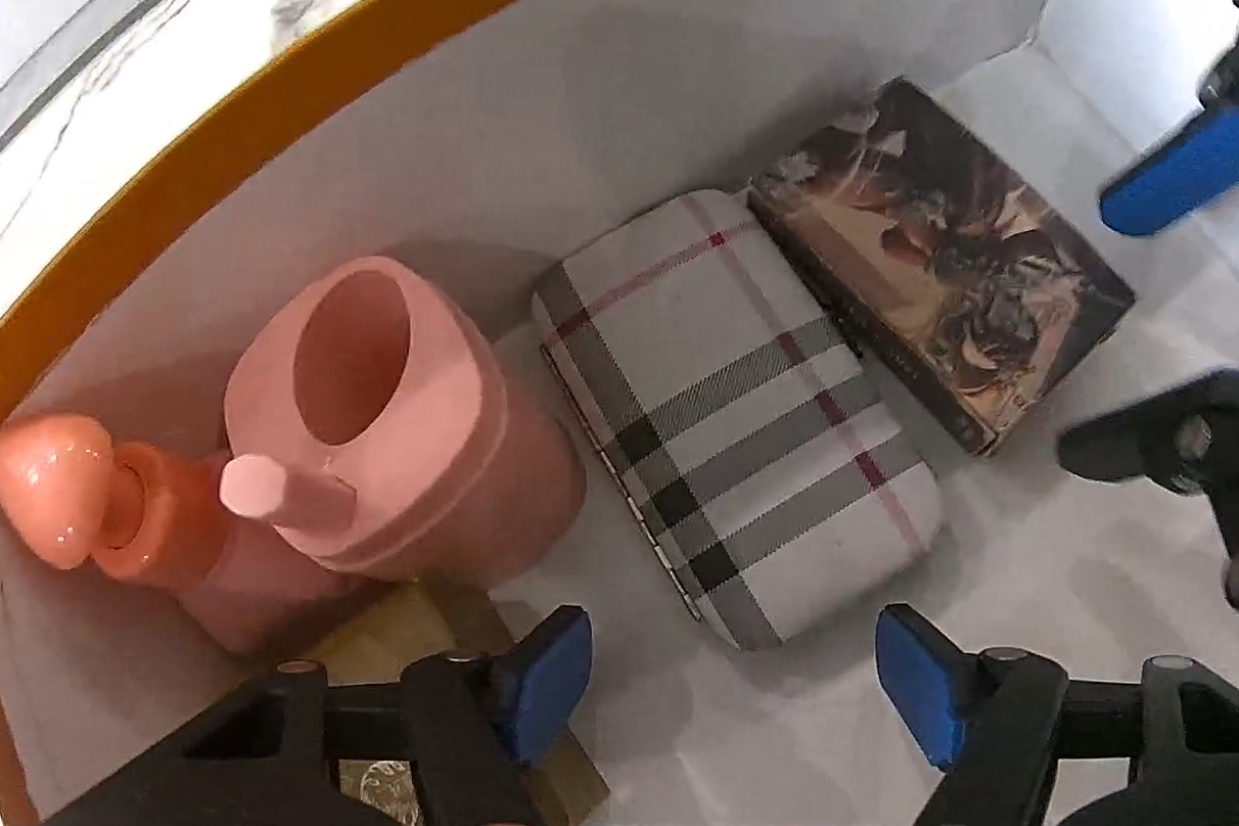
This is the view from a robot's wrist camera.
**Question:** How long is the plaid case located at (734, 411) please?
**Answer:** ~9.9 centimeters

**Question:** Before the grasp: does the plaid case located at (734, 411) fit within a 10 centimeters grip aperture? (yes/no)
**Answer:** Yes

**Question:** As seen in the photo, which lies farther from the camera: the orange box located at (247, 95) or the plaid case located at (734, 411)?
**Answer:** The plaid case

